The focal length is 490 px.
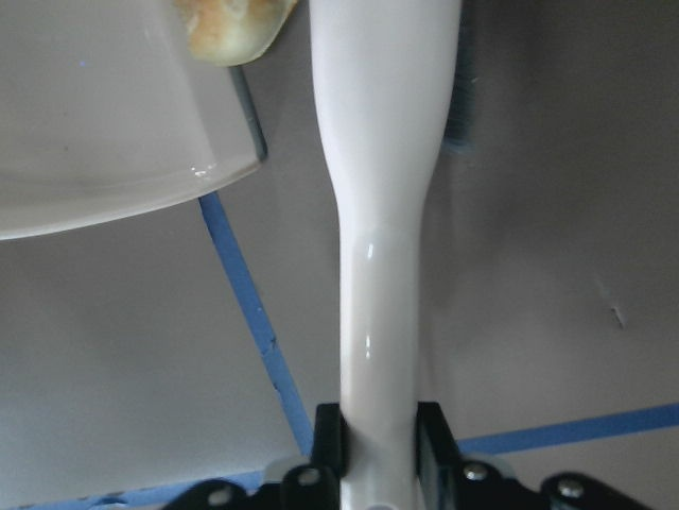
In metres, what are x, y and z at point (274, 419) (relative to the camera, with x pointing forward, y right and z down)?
(0.219, -0.032, 0.075)

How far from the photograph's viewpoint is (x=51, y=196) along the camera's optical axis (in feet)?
0.679

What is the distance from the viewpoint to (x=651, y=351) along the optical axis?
17.8 centimetres

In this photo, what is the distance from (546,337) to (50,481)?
0.260m

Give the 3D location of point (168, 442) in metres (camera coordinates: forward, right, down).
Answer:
(0.235, -0.085, 0.091)

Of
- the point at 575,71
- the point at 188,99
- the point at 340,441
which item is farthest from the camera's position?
the point at 188,99

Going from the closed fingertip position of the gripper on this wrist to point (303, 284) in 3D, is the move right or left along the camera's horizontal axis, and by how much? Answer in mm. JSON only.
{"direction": "left", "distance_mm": 28}

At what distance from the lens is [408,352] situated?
14.4cm

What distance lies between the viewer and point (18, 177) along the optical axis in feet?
0.680

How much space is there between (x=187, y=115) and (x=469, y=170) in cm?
10.7

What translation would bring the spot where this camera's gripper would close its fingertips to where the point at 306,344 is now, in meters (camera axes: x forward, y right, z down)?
(0.046, -0.027, -0.021)

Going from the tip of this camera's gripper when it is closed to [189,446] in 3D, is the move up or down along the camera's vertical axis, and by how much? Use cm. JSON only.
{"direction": "down", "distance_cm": 3.3}

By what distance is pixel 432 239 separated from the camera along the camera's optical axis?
183 millimetres

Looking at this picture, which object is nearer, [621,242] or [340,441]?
[340,441]

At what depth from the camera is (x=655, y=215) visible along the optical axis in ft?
0.542

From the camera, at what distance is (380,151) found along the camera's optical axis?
0.451 ft

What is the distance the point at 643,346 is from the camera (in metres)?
0.178

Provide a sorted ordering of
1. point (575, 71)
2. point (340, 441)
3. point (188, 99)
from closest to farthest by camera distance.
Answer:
1. point (340, 441)
2. point (575, 71)
3. point (188, 99)

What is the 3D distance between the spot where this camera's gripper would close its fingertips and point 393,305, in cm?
4.8

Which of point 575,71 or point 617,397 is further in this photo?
point 617,397

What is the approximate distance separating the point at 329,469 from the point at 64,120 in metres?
0.170

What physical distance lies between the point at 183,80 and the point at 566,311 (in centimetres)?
16.5

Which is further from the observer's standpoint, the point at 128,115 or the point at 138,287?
the point at 138,287

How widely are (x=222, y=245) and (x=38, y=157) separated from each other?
3.35 inches

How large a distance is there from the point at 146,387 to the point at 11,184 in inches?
4.20

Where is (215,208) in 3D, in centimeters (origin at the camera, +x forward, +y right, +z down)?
(19.6, -5.2, -1.7)

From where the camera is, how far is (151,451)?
0.238m
